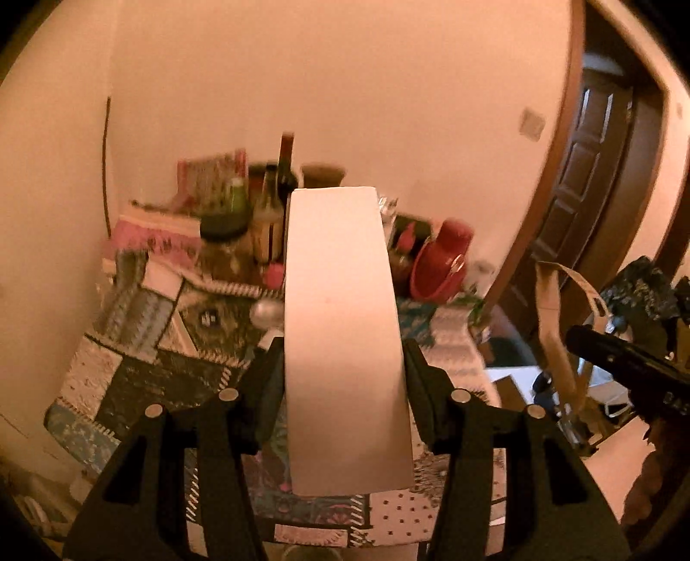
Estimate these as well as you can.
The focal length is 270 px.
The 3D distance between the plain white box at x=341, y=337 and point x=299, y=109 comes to 69 centimeters.
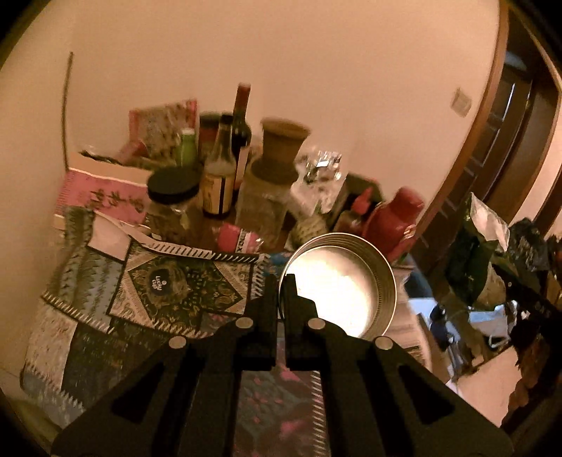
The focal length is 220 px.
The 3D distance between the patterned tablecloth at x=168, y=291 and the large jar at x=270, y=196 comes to 24 centimeters.
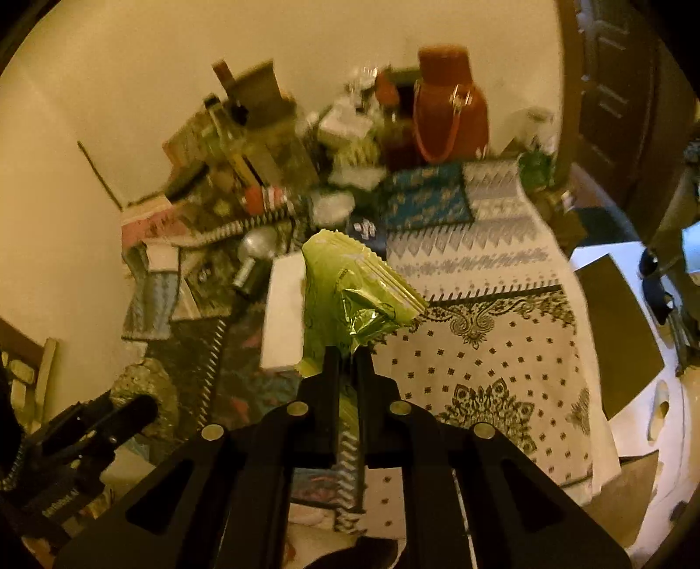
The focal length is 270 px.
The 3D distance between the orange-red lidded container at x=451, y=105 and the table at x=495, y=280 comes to 21 centimeters.
